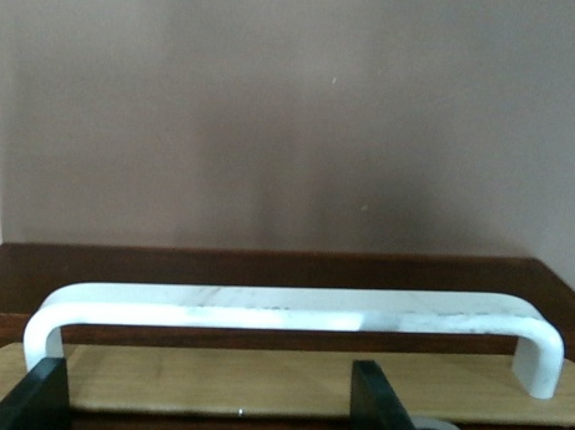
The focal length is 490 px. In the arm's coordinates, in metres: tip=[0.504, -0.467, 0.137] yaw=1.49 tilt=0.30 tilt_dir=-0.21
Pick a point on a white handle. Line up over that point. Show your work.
White handle: at (302, 309)
Going straight down, the gripper lands at: (208, 386)
Offset right in the image ≈ 0.030 m
Offset up in the image ≈ 0.041 m
Image right, in the arm's axes = (cos(yaw), sin(yaw)) = (cos(1.49), sin(1.49)) = (0.081, 0.997)
Image up, in the arm's axes = (-sin(yaw), cos(yaw)) = (-0.997, 0.081)
Move = offset right × image right + offset up × image up = 0.030 × (0.081, 0.997) + 0.041 × (-0.997, 0.081) = (-0.038, 0.033) m
Goal = tip + move = (0.504, -0.467) + (-0.038, 0.033) = (0.466, -0.434) m
Distance to move = √((-0.038)² + 0.033²) = 0.050 m
Lined up to begin with (within 0.02 m)? 0.050 ≥ 0.02, so no
